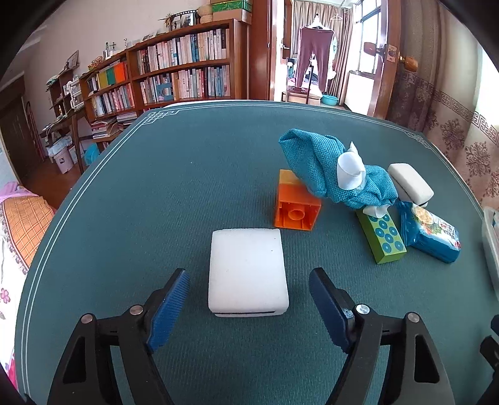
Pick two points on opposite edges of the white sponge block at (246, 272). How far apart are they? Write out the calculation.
Actual size ≈ 4.3 cm
Edge pixels: (209, 272), (285, 272)
Size in pixels = 285 - 209 = 76 px
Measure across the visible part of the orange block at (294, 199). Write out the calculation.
Actual size ≈ 3.3 cm
Edge pixels: (277, 198), (321, 202)
Size in pixels = sqrt((321 - 277)^2 + (202 - 198)^2) = 44 px
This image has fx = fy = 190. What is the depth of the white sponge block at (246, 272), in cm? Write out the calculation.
Depth = focal length * actual size / size in pixels = 190 * 4.3 / 76 = 10.8 cm
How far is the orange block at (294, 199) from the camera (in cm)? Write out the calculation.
Depth = focal length * actual size / size in pixels = 190 * 3.3 / 44 = 14.2 cm
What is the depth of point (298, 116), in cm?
31.4
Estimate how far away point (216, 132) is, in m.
0.269
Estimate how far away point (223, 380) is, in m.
0.085
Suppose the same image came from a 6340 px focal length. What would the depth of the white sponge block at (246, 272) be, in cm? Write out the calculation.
Depth = focal length * actual size / size in pixels = 6340 * 4.3 / 76 = 358.7 cm
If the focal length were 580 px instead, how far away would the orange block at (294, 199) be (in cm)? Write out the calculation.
Depth = focal length * actual size / size in pixels = 580 * 3.3 / 44 = 43.5 cm
